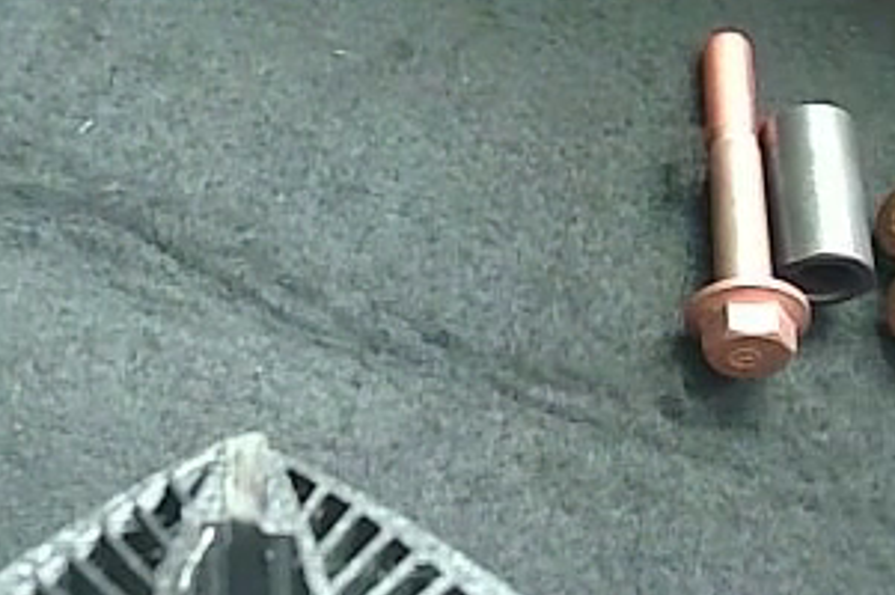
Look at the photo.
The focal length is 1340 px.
Width across the dark sleeve, please.
-> 1.7 centimetres
Longest side of the dark sleeve — how long?
A: 6.9 centimetres
B: 2.0 centimetres
C: 3.7 centimetres
D: 13.1 centimetres
-> C: 3.7 centimetres
